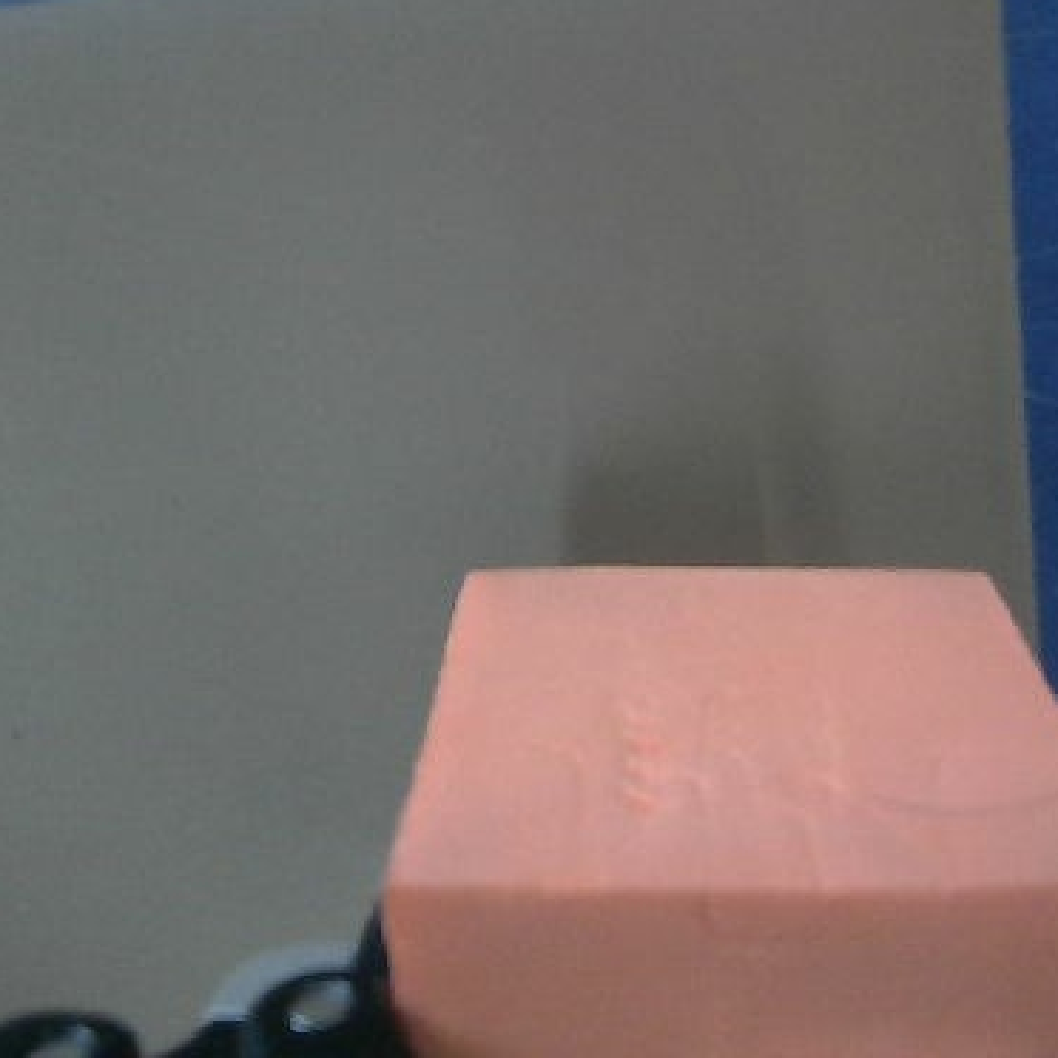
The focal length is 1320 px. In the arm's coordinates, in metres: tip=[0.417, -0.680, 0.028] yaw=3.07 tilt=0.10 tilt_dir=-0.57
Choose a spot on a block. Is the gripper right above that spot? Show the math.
Block: at (732, 814)
Where the gripper would land: (731, 769)
Error right in the picture ~ 0.001 m
Error up in the picture ~ 0.021 m (measured parallel to the ground, though from here the point appears below the landing spot)
Picture right, in the arm's axes = (cos(yaw), sin(yaw)) = (cos(3.07), sin(3.07)) = (-0.997, 0.072)
Picture up, in the arm's axes = (-sin(yaw), cos(yaw)) = (-0.072, -0.997)
Move = error right * picture right + error up * picture up = 0.001 * (-0.997, 0.072) + 0.021 * (-0.072, -0.997) = (-0.003, -0.021) m
Goal = tip + move = (0.417, -0.680) + (-0.003, -0.021) = (0.414, -0.701) m
Distance to move = sqrt((-0.003)**2 + (-0.021)**2) = 0.021 m
Lined up (within 0.02 m)? 0.021 >= 0.02, so no
